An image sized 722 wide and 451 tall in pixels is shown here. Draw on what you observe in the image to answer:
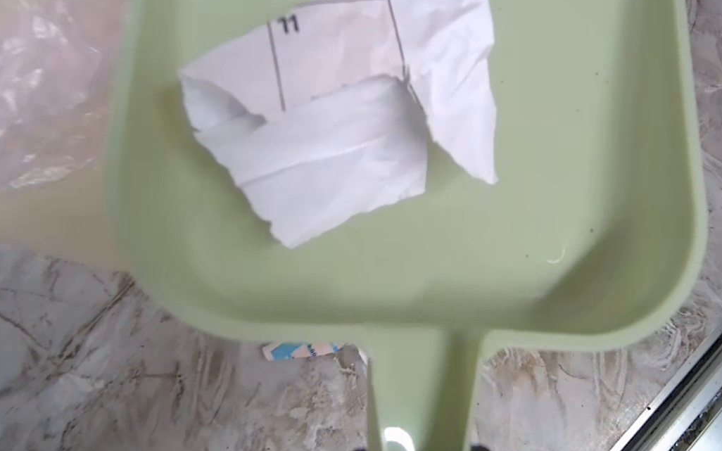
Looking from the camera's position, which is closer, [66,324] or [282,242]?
[282,242]

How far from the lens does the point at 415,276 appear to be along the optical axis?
11.4 cm

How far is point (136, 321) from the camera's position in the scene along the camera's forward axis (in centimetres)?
39.8

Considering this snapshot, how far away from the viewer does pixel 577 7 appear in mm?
122

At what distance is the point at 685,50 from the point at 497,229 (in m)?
0.062

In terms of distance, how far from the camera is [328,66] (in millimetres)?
114

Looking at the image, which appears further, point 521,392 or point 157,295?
point 521,392

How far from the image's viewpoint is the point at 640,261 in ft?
0.339

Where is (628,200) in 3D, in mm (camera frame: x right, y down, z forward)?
(68, -6, 112)

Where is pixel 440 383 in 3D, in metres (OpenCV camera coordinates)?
(0.015, 0.027, 0.087)

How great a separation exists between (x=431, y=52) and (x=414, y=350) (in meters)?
0.068

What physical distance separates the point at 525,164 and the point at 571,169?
0.013 metres

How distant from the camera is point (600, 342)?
87 mm

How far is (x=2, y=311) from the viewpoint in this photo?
0.415 meters

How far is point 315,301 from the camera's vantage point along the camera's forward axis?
0.111 meters

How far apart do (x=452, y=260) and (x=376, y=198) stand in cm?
2.3

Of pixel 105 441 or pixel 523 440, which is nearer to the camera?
pixel 523 440

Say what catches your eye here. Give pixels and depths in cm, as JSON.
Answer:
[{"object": "dustpan", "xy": [588, 117], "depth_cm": 11.9}]
